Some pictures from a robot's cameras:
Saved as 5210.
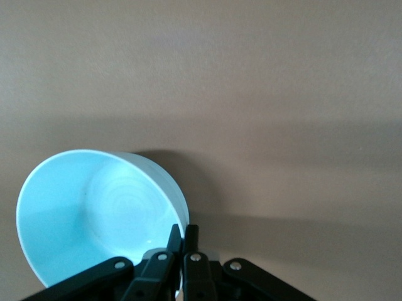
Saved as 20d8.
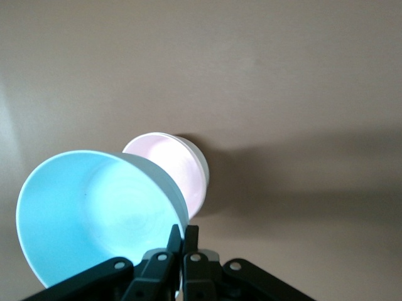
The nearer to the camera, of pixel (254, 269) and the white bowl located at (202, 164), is pixel (254, 269).
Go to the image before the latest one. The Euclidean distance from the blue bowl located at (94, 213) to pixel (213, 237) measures 99 millimetres.
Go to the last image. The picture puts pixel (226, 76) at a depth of 293 millimetres.
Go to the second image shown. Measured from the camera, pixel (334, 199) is 276 millimetres away.
